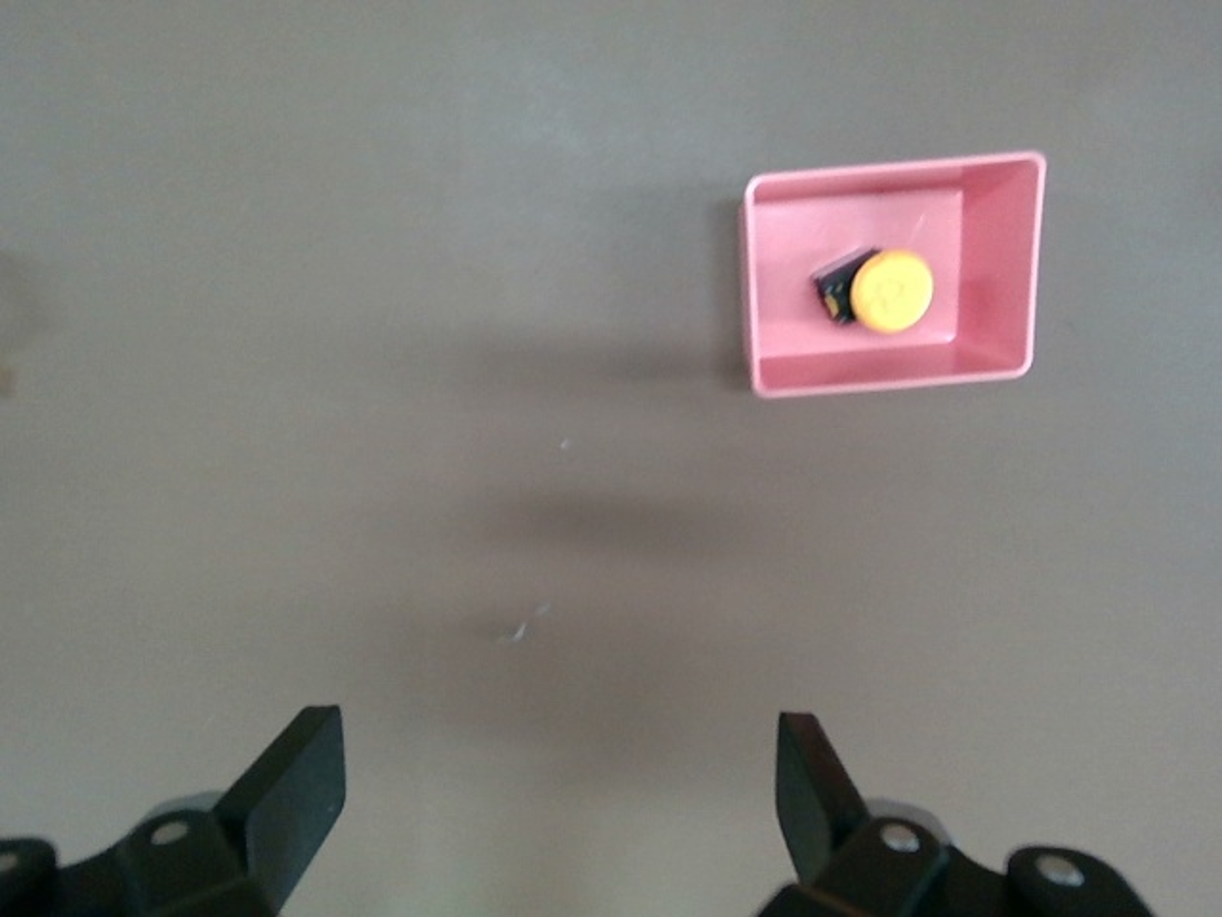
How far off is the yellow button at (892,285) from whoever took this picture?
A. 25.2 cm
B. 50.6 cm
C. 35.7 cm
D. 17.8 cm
C
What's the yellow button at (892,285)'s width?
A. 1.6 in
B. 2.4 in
A
